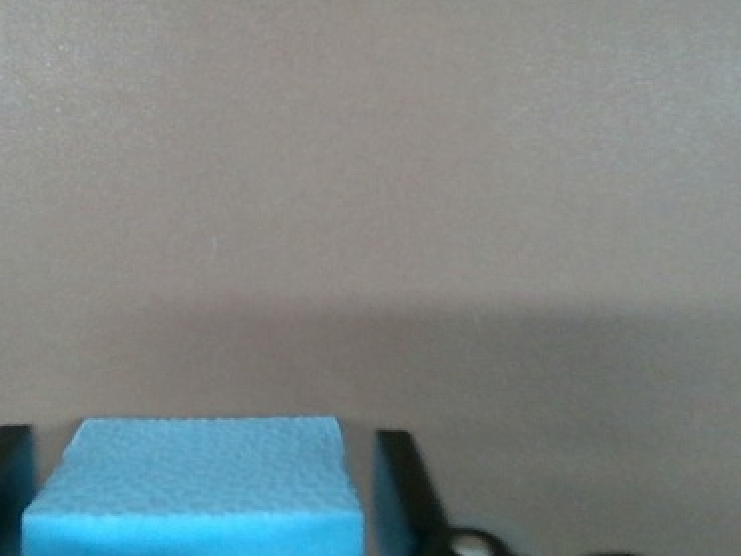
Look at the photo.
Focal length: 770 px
(1) Work out how far left or right the blue block at pixel (182, 537) is from the claw.
Solution: 0.2 centimeters left
(2) Say the depth of the blue block at pixel (182, 537).
Solution: 12.5 centimeters
